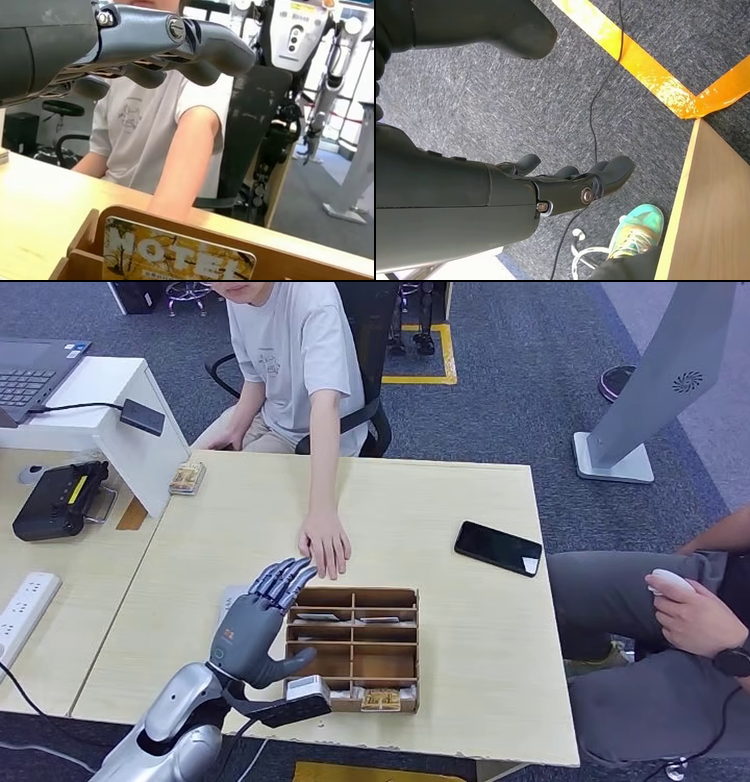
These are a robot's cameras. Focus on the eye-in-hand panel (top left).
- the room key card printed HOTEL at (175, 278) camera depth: 13.7 cm
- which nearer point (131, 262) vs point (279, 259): point (131, 262)
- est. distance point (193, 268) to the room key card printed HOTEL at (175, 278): 0.9 cm
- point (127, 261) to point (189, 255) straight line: 2.4 cm
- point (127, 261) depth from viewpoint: 13.8 cm
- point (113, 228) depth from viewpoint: 13.3 cm
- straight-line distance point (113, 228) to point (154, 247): 1.6 cm
